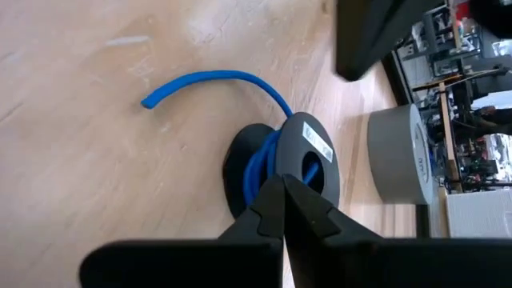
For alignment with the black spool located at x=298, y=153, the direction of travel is right.
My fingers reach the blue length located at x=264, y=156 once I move 0.006m to the left, 0.000m up and 0.031m forward.
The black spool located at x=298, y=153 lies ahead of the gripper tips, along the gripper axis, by 0.028m.
